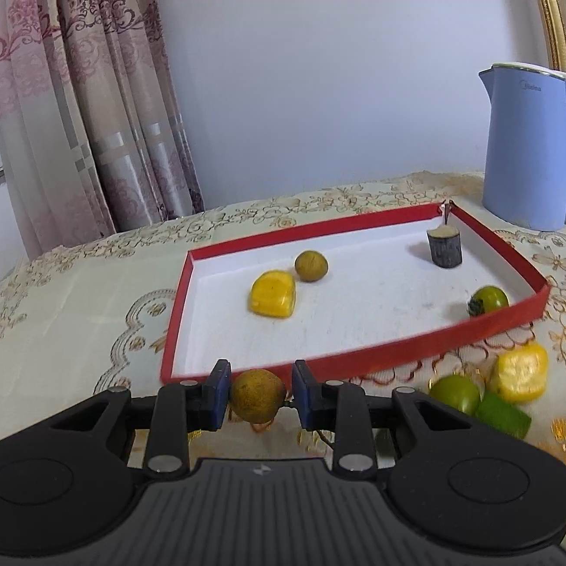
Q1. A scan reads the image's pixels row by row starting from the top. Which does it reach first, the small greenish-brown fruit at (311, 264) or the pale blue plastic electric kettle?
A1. The pale blue plastic electric kettle.

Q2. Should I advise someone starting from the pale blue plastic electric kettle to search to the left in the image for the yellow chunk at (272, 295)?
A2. Yes.

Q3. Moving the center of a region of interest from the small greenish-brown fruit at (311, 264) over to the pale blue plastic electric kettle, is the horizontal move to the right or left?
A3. Right.

